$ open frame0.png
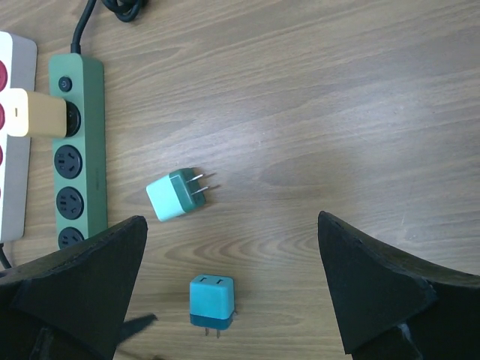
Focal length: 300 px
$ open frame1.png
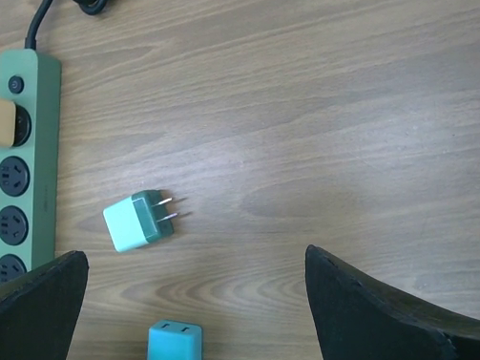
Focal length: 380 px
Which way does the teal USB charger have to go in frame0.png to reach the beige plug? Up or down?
up

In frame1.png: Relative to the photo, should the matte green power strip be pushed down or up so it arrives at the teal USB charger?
down

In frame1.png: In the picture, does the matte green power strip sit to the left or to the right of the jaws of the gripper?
left

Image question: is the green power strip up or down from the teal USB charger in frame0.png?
up

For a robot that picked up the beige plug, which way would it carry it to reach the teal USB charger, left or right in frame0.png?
right

